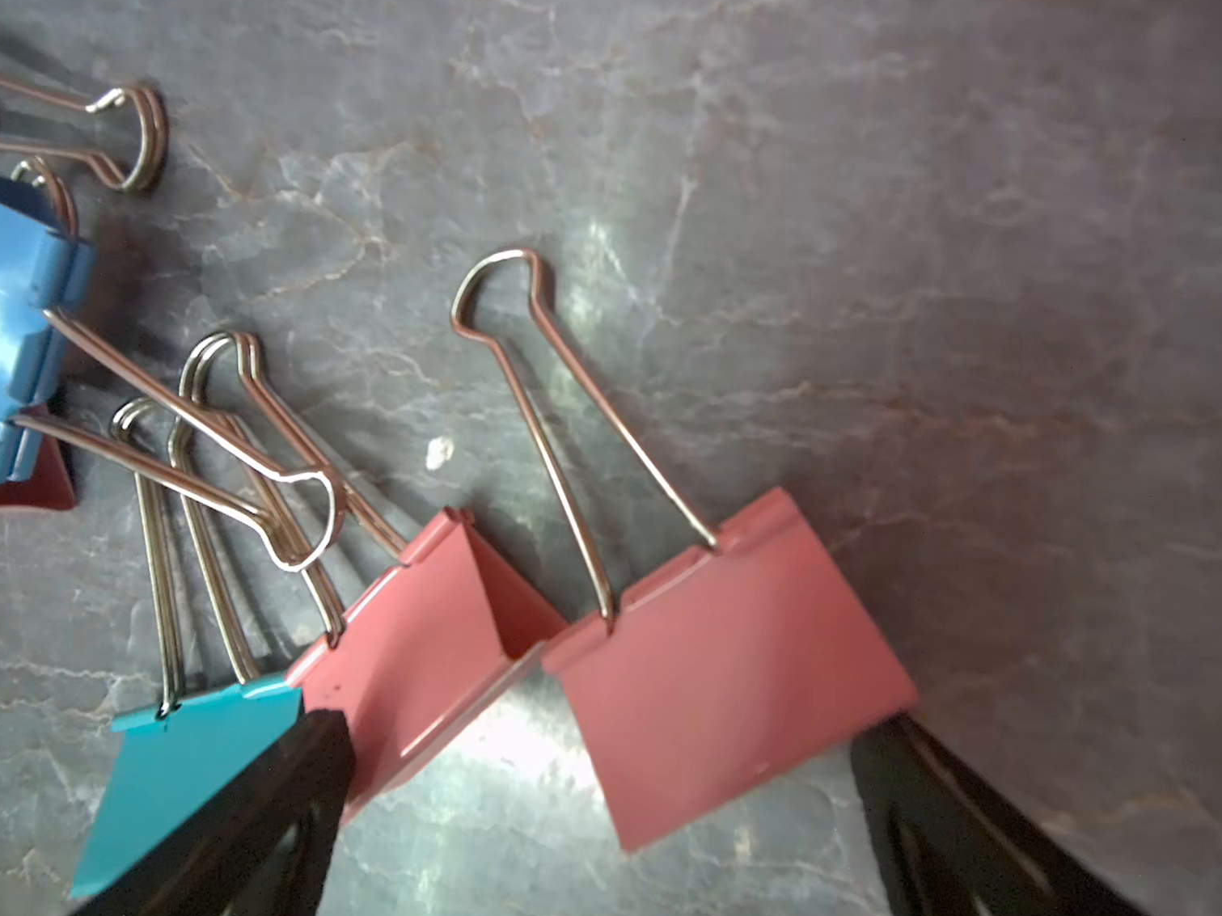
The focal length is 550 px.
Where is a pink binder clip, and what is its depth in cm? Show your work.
Position in the image: (736, 665)
Edges: (497, 253), (773, 776)
Span in the image = √((773 − 497)² + (776 − 253)²) = 591 px
Actual span ≈ 9.9 cm
Distance from the camera = focal length × actual span / span in the image = 550 × 9.9 / 591 = 9.2 cm
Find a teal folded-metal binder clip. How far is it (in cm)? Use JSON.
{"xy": [192, 739], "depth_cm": 12.1}
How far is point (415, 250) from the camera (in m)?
0.12
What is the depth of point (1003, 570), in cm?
9.5
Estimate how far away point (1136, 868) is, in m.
0.09
